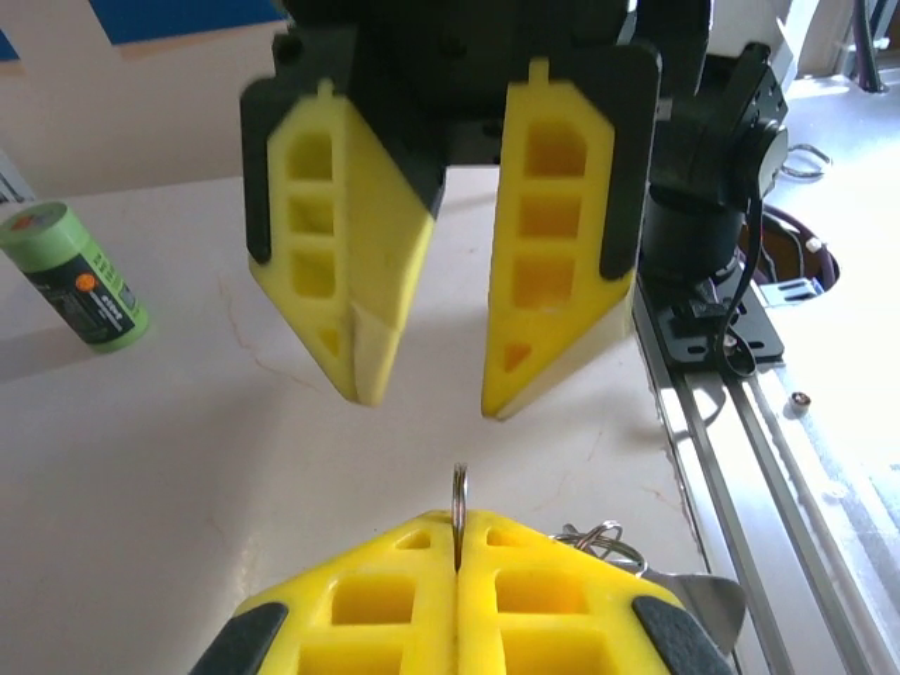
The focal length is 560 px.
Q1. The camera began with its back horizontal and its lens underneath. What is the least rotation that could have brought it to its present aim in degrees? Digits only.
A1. 45

